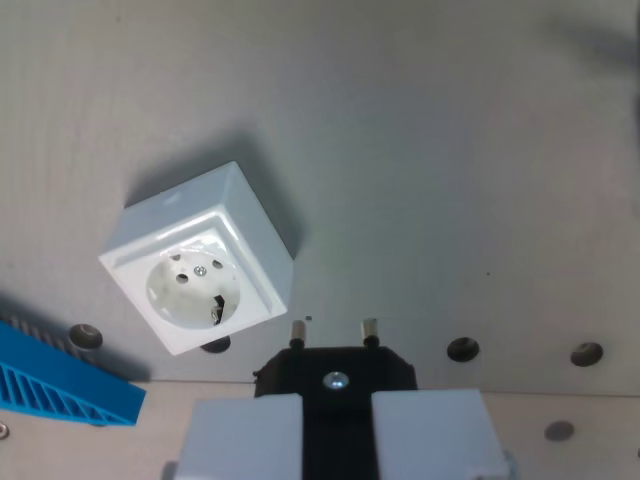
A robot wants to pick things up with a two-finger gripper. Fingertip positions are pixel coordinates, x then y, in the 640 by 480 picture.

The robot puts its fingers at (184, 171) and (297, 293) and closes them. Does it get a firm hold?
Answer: Yes

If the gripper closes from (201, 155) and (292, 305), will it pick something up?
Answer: Yes

